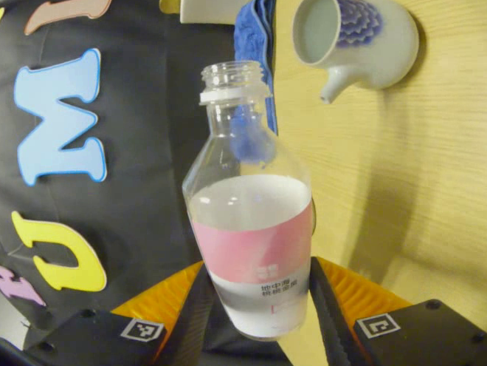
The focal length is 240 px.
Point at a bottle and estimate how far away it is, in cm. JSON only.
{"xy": [248, 189], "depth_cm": 9.4}
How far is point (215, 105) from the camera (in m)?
0.098
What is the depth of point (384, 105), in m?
0.166
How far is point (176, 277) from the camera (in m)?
0.118
